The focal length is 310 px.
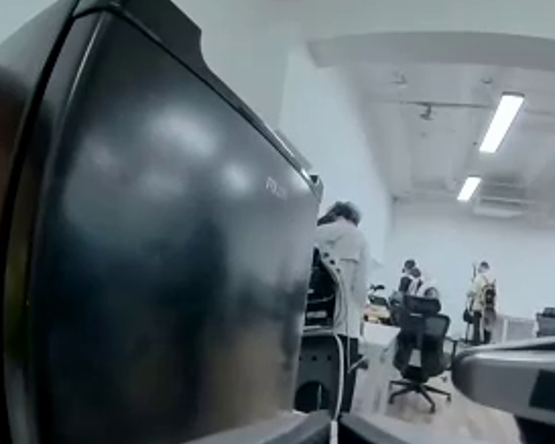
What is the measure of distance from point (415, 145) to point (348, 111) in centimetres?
166.8

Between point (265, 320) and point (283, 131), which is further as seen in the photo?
point (283, 131)

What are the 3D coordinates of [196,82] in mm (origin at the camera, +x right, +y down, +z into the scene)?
(-55, -92, 199)

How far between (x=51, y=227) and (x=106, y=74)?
77 mm

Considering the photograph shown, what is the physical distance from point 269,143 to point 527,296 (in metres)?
5.604

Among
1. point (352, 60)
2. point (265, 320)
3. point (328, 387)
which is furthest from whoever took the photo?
point (352, 60)

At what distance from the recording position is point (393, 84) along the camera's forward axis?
2.911 meters

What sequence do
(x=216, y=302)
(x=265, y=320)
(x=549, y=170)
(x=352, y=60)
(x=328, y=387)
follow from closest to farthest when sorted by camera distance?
1. (x=216, y=302)
2. (x=265, y=320)
3. (x=328, y=387)
4. (x=352, y=60)
5. (x=549, y=170)

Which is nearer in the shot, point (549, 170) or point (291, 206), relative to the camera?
point (291, 206)

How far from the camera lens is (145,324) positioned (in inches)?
7.01

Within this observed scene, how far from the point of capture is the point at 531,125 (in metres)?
2.865

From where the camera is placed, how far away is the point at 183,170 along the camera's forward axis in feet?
0.657

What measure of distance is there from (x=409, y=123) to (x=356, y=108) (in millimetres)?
903

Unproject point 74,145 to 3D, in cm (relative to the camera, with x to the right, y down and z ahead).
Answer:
(-9.4, -3.6, 13.4)

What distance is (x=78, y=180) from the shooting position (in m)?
0.137

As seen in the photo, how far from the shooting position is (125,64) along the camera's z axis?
0.150 m

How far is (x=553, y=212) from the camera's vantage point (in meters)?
3.916

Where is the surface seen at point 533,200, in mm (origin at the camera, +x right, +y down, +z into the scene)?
(4250, -485, 4099)

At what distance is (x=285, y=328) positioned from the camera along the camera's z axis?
395 mm

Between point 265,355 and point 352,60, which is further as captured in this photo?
point 352,60

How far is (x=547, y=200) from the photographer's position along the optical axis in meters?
3.983

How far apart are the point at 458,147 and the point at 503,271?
2.263 meters

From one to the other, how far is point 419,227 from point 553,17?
4293 millimetres
